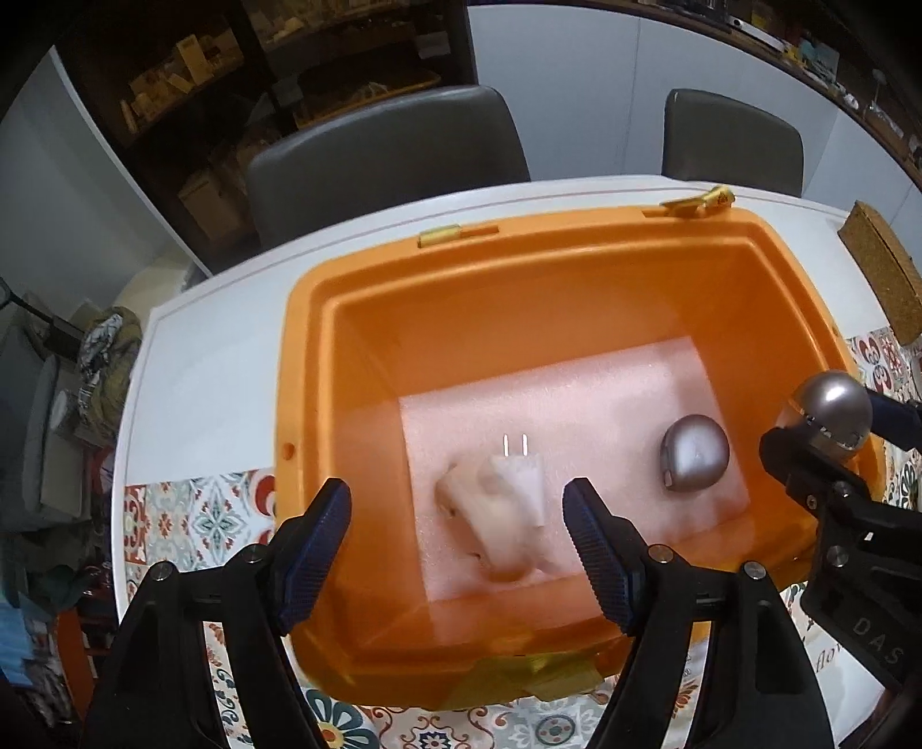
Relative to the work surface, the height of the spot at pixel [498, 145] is 2.0 cm.
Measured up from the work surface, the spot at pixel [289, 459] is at 13.6 cm.
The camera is 25.0 cm above the work surface.
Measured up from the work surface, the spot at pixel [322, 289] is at 13.4 cm.
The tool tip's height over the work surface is 11.9 cm.
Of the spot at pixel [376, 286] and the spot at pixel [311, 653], the spot at pixel [311, 653] is higher.
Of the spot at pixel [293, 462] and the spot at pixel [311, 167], the spot at pixel [311, 167] is lower.
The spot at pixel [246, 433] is 0.0 cm above the work surface.
